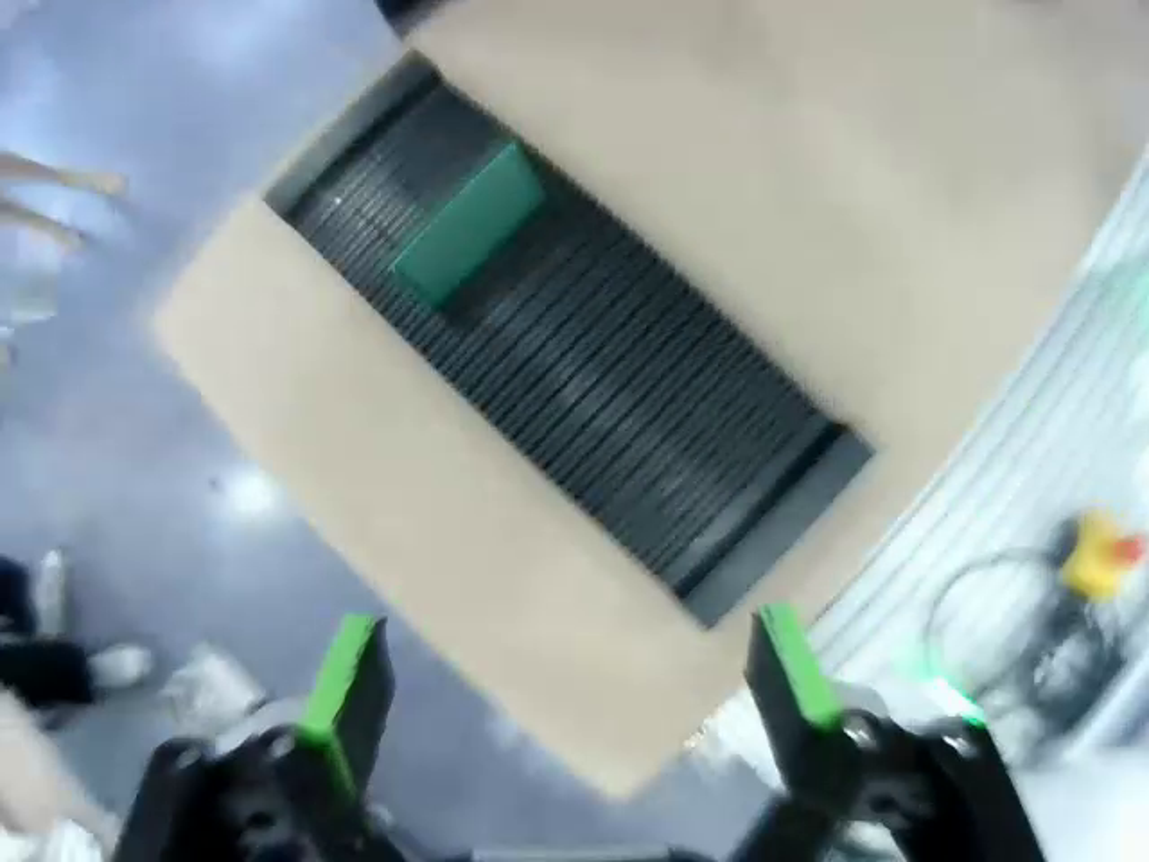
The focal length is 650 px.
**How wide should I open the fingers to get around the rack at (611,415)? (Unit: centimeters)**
That'd be about 17.2 cm.

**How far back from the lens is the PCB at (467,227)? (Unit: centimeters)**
Approximately 43.1 cm.

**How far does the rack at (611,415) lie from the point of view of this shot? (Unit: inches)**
Roughly 18.2 in.

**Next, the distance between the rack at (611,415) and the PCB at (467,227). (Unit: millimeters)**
Close to 167 mm.

